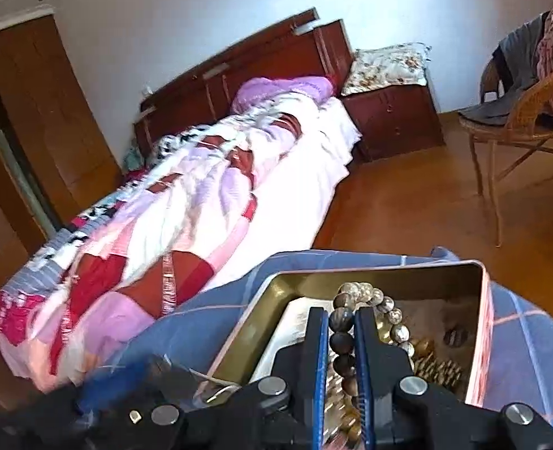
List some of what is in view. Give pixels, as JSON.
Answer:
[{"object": "beaded bracelet", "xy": [341, 336]}, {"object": "tin", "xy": [475, 277]}]

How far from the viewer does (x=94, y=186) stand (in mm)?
3229

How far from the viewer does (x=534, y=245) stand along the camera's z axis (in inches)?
37.55

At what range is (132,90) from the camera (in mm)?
2959

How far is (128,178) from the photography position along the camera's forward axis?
302.2 cm

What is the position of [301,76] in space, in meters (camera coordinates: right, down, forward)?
(0.131, -0.950, 2.083)

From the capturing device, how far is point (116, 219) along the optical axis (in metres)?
1.143

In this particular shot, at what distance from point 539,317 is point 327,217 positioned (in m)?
1.625

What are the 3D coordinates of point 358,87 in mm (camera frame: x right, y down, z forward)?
(457, -804, 1873)

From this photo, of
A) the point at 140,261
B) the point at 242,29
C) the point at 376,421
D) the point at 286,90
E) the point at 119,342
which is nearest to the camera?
the point at 376,421

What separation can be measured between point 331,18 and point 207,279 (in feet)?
6.488

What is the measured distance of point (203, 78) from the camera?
247.4cm

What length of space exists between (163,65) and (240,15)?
0.859 m

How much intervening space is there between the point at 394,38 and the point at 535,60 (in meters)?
1.220

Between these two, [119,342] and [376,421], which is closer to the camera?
[376,421]

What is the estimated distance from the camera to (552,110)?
0.742 m

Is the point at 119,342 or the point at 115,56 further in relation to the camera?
the point at 115,56

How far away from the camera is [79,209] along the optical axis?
3.039 meters
